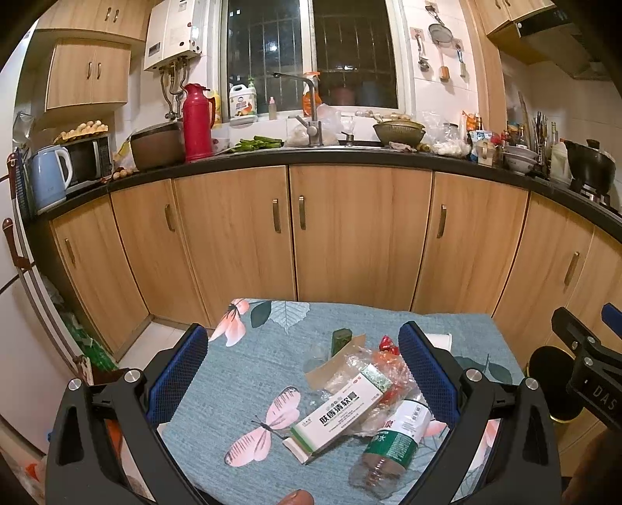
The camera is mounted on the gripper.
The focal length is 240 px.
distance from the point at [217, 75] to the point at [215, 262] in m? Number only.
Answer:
1.15
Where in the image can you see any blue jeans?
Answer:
not in view
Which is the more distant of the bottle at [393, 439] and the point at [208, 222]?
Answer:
point at [208, 222]
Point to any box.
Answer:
[331, 418]
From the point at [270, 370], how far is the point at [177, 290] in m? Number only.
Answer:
0.77
